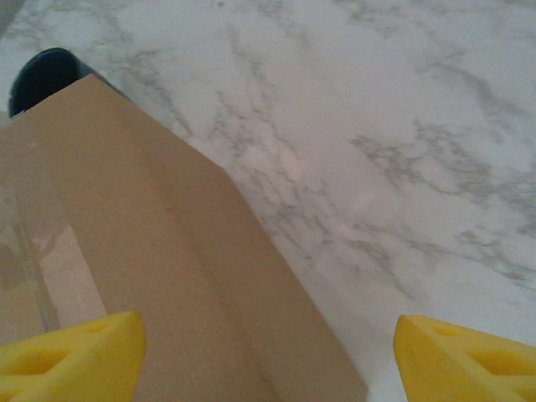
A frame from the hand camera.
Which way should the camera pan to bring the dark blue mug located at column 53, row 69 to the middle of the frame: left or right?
left
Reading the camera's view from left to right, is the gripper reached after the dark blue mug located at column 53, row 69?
yes
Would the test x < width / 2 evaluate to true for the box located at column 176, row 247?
yes
